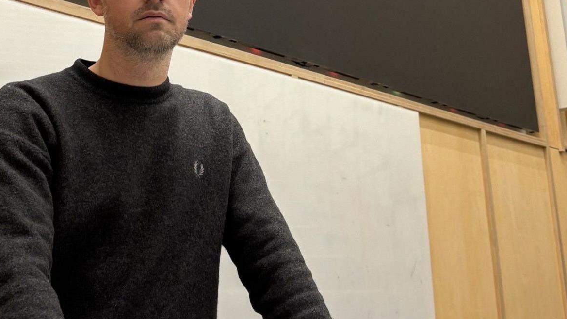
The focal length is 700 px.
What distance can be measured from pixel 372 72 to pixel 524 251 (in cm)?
144

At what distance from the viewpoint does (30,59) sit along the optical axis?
93.5 inches

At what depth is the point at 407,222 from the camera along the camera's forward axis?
341 cm

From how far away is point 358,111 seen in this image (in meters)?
3.35

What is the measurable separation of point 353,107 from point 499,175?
1204mm

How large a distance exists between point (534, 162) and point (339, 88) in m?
1.62

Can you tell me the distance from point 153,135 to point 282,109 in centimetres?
192

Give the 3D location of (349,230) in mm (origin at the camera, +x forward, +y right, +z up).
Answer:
(3144, 298, -318)

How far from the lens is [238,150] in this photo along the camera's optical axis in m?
1.24

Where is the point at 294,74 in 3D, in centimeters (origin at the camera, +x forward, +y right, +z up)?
(316, 5, 38)

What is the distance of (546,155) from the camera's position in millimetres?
4366

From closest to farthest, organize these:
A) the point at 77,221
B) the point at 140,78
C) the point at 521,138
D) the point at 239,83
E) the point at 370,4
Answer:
the point at 77,221 → the point at 140,78 → the point at 239,83 → the point at 370,4 → the point at 521,138

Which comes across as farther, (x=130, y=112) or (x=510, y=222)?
(x=510, y=222)

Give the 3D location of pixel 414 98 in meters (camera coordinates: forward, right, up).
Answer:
(3.71, 0.70, 0.32)

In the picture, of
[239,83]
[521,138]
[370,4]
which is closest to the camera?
[239,83]

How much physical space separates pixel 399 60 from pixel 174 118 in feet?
8.61

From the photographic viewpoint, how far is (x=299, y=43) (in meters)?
3.21

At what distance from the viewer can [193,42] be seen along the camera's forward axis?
2811 millimetres

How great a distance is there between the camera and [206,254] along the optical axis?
1093mm

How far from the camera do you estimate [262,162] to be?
2.90m

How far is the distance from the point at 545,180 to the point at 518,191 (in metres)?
0.33

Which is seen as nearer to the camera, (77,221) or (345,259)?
(77,221)

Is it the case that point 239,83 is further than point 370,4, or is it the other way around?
point 370,4
